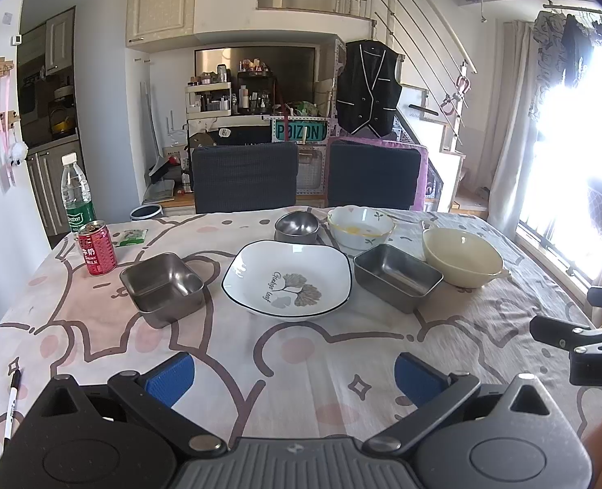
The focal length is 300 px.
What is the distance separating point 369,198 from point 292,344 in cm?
102.7

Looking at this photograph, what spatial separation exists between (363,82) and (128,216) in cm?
198.9

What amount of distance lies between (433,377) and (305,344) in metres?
0.250

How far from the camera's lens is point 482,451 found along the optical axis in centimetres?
4.5

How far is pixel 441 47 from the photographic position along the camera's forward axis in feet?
5.906

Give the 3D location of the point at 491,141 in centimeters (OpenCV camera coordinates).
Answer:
(199.1, -115.4, 261.4)

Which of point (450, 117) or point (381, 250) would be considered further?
point (450, 117)

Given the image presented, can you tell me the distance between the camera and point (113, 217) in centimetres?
209.8

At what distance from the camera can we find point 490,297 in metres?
0.430

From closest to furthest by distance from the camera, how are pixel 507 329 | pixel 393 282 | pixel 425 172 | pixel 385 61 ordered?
1. pixel 507 329
2. pixel 393 282
3. pixel 385 61
4. pixel 425 172

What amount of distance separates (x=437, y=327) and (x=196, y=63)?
2.522m

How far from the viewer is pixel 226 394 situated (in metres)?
0.269

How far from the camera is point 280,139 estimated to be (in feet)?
6.794

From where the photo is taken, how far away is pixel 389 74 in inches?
71.75

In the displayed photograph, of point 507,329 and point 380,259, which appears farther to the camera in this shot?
point 380,259

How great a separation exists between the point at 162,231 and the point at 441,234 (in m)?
0.593

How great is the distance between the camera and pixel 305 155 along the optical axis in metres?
2.159

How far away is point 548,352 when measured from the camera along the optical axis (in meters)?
0.320

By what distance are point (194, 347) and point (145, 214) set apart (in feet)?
6.700

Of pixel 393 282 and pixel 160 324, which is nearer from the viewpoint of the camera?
pixel 160 324

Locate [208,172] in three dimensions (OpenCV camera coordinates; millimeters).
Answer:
(-327, -261, 1031)

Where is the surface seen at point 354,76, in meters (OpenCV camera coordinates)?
(0.357, -1.147, 1.811)

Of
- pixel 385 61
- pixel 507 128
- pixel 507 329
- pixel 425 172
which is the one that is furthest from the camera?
pixel 507 128
